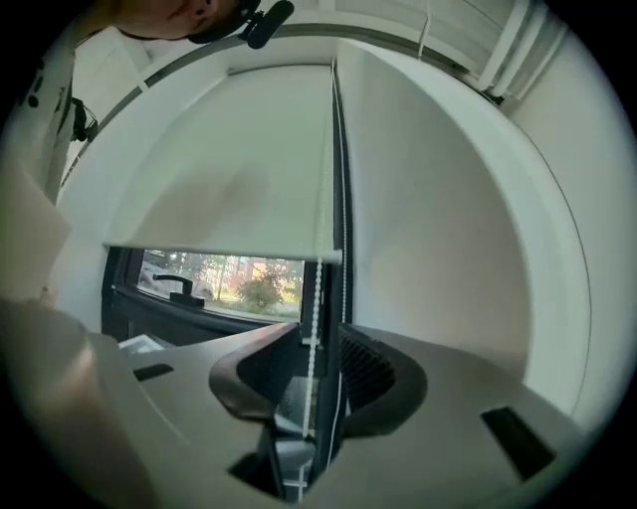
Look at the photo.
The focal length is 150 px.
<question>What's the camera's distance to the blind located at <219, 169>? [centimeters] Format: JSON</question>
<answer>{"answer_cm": 27.4}</answer>
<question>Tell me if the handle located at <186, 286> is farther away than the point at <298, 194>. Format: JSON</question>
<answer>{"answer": true}</answer>
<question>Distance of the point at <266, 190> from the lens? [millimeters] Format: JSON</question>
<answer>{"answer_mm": 263}</answer>
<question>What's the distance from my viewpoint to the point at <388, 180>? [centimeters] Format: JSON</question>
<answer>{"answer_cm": 12.6}</answer>
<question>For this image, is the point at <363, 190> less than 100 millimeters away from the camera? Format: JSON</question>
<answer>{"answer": false}</answer>
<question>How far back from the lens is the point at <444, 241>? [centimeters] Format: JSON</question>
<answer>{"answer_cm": 6.1}</answer>
